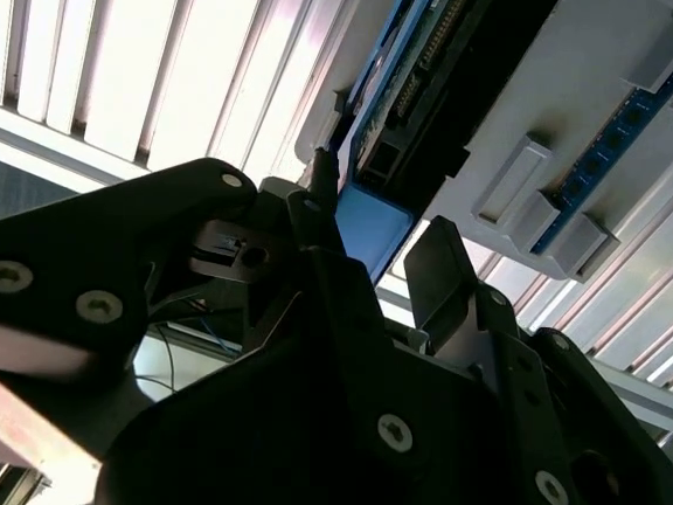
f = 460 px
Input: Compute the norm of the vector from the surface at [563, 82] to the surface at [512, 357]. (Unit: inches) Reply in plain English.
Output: distance from the surface at [563, 82] to the surface at [512, 357] is roughly 8.4 in
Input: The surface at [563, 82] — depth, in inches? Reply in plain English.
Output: From the lens, the surface at [563, 82] is about 9.8 in away.
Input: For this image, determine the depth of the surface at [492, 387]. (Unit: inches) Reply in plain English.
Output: The camera is separated from the surface at [492, 387] by 3.4 in.
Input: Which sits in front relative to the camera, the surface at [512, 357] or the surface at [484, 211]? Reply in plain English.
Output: In this photo, of the surface at [512, 357] and the surface at [484, 211], the one closer to the camera is the surface at [512, 357].
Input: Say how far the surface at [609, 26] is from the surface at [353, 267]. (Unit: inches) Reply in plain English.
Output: The Euclidean distance from the surface at [609, 26] to the surface at [353, 267] measures 9.1 in.
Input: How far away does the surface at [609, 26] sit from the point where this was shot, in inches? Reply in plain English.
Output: The surface at [609, 26] sits 9.2 in from the camera.
